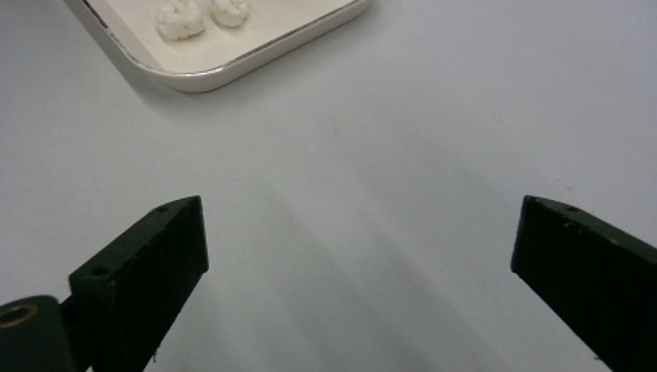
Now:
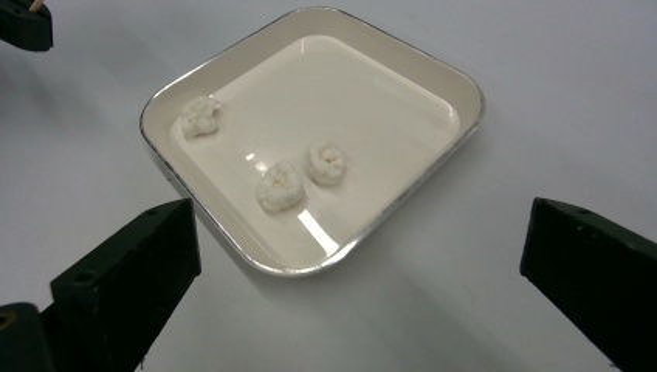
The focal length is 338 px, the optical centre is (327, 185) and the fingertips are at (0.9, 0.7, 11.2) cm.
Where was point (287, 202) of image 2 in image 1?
[184, 29]
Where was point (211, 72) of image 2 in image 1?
out of view
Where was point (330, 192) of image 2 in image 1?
[230, 34]
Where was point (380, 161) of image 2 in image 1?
[282, 17]
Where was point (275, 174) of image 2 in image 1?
[175, 2]
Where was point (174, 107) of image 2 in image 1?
out of view
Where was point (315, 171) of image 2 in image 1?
[216, 8]
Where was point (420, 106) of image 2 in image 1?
out of view
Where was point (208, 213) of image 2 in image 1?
[97, 15]
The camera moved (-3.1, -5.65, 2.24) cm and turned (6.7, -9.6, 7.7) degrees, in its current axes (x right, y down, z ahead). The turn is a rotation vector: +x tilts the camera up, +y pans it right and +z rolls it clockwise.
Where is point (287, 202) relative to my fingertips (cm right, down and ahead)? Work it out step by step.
In image 1: (184, 29)
Lens distortion: small
Corrected for the turn = (184, 29) rotated by (-6.7, 9.6, -7.7) degrees = (236, 96)
Shift in y = 96 - 202 = -106 px
Pixels from centre = 96 - 185 = -89 px
Depth = (focal length × move down - pixels from centre × move ahead) / shift = (338 × (-5.65) - (-89) × 2.24) / (-106) = (-1909.7 - (-199.36)) / (-106) = -1710.34 / (-106) = 16.1 cm
Right of the camera = (x - centre x) × depth / focal length = (287 - 327) × 16.1 / 338 = -1.9 cm
Down from the camera = (y - centre y) × depth / focal length = (202 - 185) × 16.1 / 338 = 0.8 cm
From the fingertips = (right, down, depth) - fingertips = (-1.9, 0.8, 16.1) - (0.9, 0.7, 11.2) = (-2.8, 0.1, 4.9) cm
If I closed now, would that point be between the fingertips? no
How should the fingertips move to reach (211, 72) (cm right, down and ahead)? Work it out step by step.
In image 1: out of view, so can't triangulate
Estimated depth ≈ 21.2 cm
Right of the camera = (x - centre x) × depth / focal length = (211 - 327) × 21.2 / 338 = -7.3 cm
Down from the camera = (y - centre y) × depth / focal length = (72 - 185) × 21.2 / 338 = -7.1 cm
From the fingertips = (right, down, depth) - fingertips = (-7.3, -7.1, 21.2) - (0.9, 0.7, 11.2) = (-8.2, -7.8, 10.0) cm
If I closed now, would that point be between the fingertips? no
